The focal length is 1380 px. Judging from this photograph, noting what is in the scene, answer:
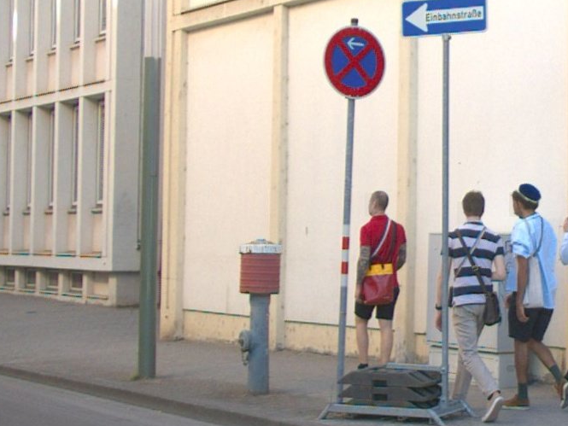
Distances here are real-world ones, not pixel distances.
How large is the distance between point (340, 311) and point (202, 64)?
4.83 metres

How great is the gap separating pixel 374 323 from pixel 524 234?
2962 mm

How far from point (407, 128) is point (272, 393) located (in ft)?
10.8

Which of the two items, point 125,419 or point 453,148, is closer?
point 125,419

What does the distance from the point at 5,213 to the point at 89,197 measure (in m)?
5.16

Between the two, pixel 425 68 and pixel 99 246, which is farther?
pixel 99 246

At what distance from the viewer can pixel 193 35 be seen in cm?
1956

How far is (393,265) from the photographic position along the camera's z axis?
533 inches

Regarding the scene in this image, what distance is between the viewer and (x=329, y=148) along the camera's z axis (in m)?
16.5

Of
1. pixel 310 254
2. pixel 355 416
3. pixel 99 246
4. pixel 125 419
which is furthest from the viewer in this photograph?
pixel 99 246

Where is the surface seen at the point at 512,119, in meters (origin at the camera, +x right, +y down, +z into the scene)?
(2.25, -0.88, 13.53)

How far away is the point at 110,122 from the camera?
27.1 metres

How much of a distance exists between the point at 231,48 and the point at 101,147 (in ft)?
33.1

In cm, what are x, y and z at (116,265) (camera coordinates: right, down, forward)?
(-309, 93, 2677)

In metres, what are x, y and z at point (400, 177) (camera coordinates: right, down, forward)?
(1.26, -0.37, 15.14)

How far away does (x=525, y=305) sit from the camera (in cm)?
1130

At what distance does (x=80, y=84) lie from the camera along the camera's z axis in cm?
2892

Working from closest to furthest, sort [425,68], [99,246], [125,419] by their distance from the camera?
[125,419], [425,68], [99,246]

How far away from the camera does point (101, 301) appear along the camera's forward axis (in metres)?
27.7

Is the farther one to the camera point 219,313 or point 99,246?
point 99,246

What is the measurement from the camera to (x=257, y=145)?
17992mm

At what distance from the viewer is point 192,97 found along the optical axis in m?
19.6

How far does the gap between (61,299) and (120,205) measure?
357cm
